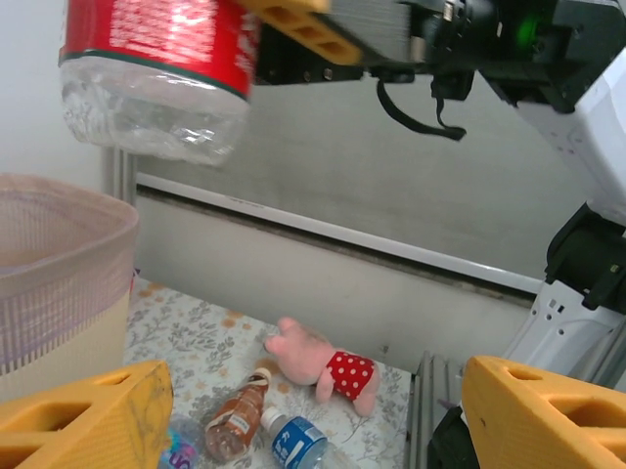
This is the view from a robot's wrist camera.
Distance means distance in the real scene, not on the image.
(1) Please compute the straight-line distance between point [578, 351] and point [391, 26]. A rough figure will do.
Solution: Approx. 15 in.
(2) Check if point [469, 149] is closer to camera than point [613, 274]. Yes or no?
Solution: No.
(3) For my depth test, please say which of point [578, 351] and point [330, 93] is the farther object.
Solution: Point [330, 93].
(4) How far does the camera sit from point [159, 19]? A rough figure will do.
Solution: Approx. 4 in.
(5) How far does point [391, 26] lie from the point of view of this shot? A rough figure will do.
Solution: Approx. 5 in.
